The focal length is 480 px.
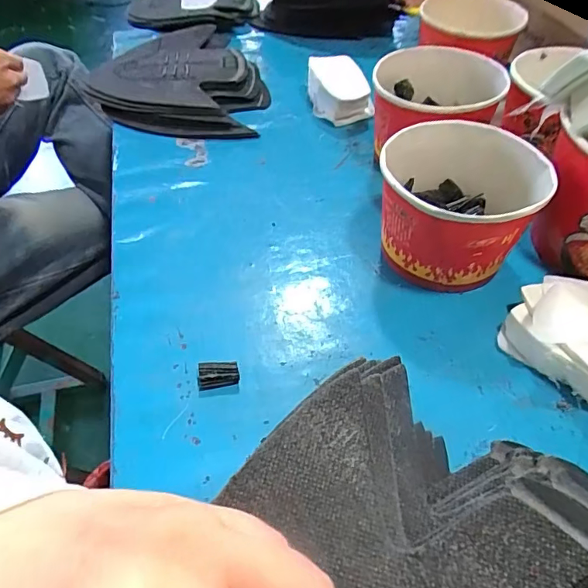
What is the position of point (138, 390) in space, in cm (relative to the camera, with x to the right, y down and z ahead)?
(-10.2, 6.3, 31.5)

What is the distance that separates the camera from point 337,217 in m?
0.432

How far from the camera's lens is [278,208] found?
1.422 ft

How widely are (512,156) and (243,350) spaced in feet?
0.817

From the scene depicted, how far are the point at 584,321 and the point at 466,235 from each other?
0.095 m

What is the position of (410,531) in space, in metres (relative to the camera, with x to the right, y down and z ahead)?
(0.040, 0.081, 0.165)

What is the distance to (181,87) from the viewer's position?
1.765 ft

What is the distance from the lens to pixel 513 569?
14.6 centimetres

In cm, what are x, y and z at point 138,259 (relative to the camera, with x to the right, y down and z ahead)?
(-12.7, -2.8, 39.2)

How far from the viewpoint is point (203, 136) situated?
503 mm

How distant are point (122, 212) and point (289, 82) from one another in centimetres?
30.3

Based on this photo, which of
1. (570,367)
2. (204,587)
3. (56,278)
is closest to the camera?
(204,587)

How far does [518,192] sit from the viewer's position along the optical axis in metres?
0.368

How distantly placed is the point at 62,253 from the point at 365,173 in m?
0.433

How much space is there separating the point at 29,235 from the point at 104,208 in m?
0.113

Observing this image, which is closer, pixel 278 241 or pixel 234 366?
pixel 234 366

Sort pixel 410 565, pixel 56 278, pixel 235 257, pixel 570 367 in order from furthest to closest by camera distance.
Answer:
pixel 56 278, pixel 235 257, pixel 570 367, pixel 410 565

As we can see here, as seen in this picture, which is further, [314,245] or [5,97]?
[5,97]

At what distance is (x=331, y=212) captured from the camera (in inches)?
17.22

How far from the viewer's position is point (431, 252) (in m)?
0.346

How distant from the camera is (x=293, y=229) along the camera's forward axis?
0.417 m

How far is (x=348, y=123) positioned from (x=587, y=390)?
37.5cm
